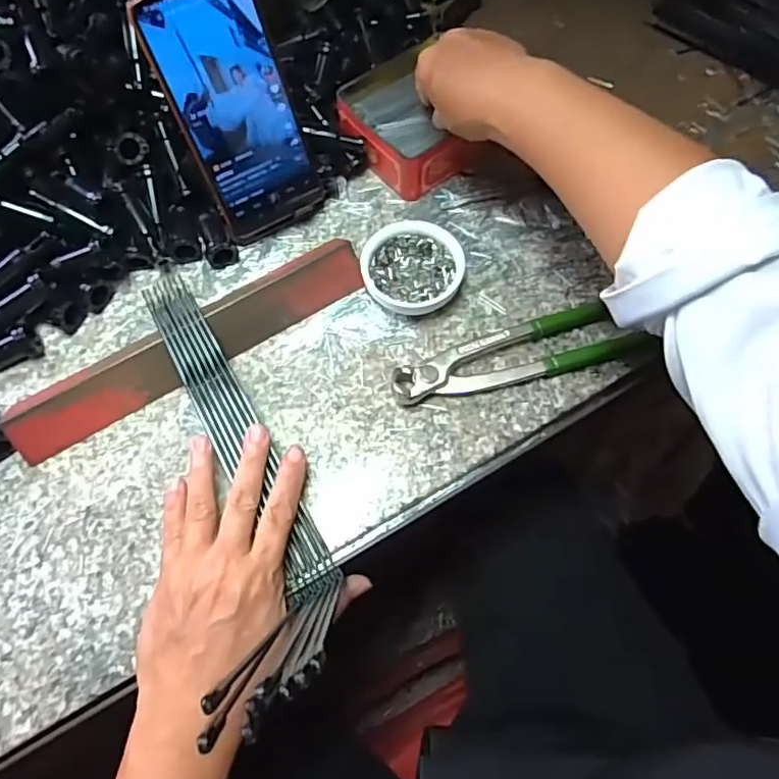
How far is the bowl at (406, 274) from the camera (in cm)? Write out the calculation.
Opposite edges: (359, 265), (466, 265)
Physical span ≈ 7.9 cm
Span in pixels = 466 − 359 = 107 px
Focal length ≈ 590 px
Distance from the camera = focal length × physical span / span in pixels = 590 × 7.9 / 107 = 43.6 cm
